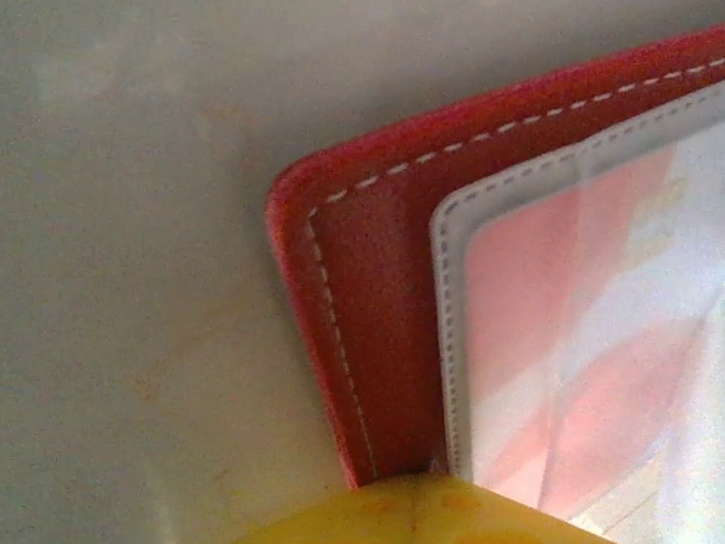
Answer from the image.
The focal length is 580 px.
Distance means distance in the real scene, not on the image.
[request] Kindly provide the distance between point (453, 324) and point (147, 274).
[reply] 33 mm.
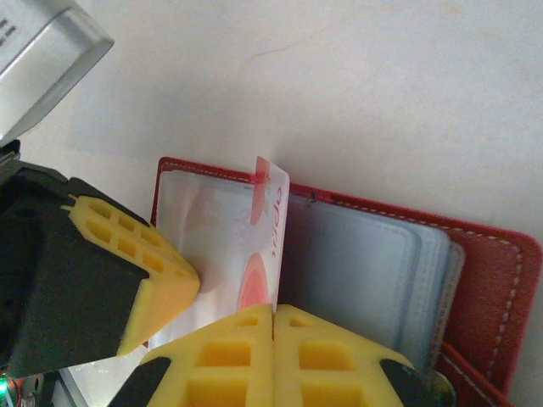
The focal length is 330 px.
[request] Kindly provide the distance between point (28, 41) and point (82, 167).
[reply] 193 mm.
